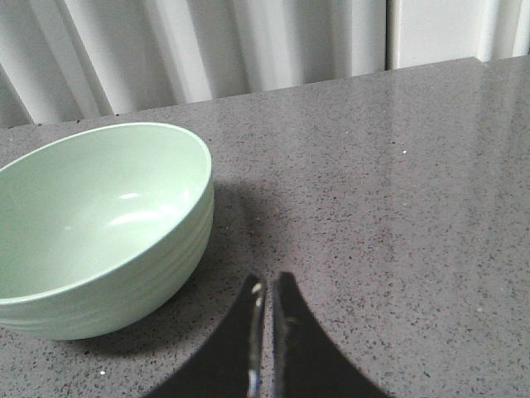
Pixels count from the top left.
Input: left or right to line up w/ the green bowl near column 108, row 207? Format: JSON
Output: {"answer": "left"}
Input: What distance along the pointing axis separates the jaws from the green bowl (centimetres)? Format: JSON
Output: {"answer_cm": 25.8}
